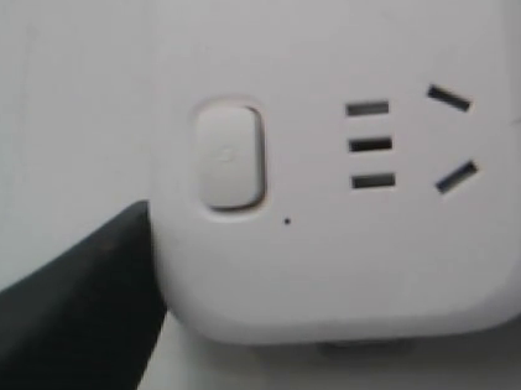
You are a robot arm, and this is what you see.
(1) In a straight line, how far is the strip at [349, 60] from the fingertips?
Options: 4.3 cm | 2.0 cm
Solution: 4.3 cm
